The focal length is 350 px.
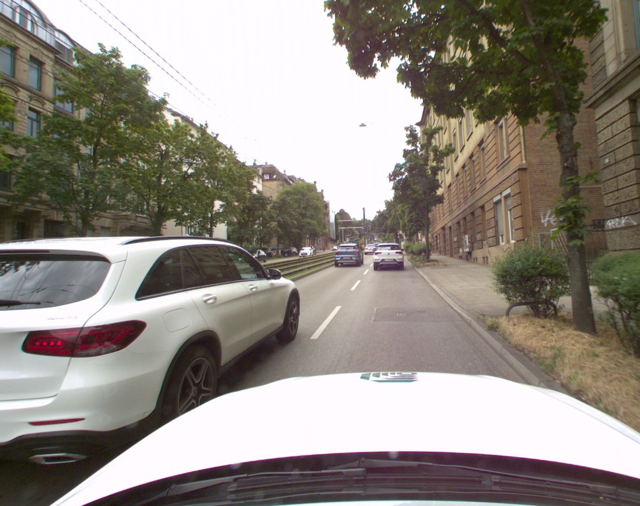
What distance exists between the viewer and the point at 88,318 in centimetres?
230

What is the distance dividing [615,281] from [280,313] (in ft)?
13.7

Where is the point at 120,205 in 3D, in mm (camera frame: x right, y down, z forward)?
(-13499, -3318, 27293)

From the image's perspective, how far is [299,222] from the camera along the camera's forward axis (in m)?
64.1

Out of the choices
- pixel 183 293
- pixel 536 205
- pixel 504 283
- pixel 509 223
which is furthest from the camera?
pixel 509 223

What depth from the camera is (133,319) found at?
2.59 m

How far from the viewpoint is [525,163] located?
37.0 ft

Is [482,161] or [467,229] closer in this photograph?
[482,161]

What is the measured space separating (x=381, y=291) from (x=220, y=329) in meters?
8.14

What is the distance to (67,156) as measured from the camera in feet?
80.2

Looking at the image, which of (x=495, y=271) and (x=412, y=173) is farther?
(x=412, y=173)

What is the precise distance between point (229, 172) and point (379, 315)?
23.7 m

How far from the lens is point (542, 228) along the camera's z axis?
37.9 feet

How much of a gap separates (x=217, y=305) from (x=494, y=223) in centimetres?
1500

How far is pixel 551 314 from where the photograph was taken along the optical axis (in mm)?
5127

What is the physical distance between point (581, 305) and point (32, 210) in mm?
30649

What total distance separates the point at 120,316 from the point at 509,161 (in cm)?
1479

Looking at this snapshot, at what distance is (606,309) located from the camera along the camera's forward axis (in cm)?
329

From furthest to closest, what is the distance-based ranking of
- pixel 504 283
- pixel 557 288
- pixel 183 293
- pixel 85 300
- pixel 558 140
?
1. pixel 504 283
2. pixel 557 288
3. pixel 558 140
4. pixel 183 293
5. pixel 85 300

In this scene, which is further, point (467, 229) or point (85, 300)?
point (467, 229)

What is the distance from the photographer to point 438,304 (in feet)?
27.3

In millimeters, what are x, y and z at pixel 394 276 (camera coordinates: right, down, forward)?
(3562, 1074, 15796)

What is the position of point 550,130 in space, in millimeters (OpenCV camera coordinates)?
(3155, -1651, 4200)
